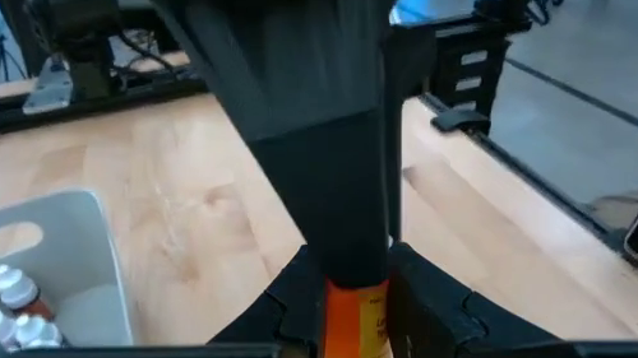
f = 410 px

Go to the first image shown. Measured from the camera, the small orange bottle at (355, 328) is 9.1 cm away.
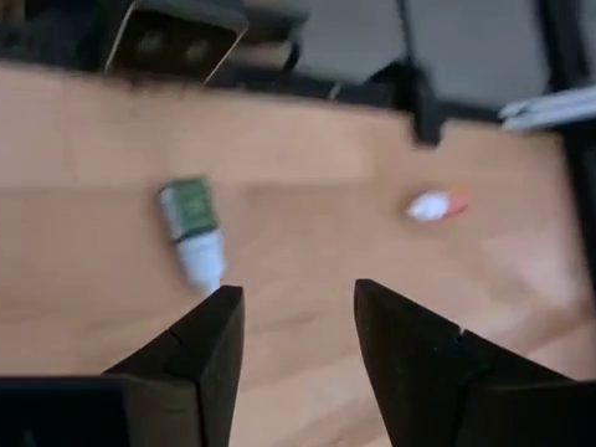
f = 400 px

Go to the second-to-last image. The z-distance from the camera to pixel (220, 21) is 7.4 cm.
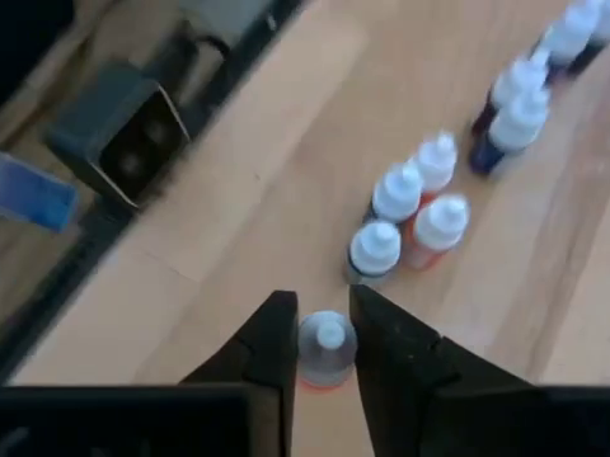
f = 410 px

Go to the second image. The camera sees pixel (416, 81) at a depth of 27.8 cm.
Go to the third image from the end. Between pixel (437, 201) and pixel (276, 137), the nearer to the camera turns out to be pixel (276, 137).
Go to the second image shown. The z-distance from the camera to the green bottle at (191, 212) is 15.3 cm.
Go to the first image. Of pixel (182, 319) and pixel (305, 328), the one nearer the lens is pixel (305, 328).
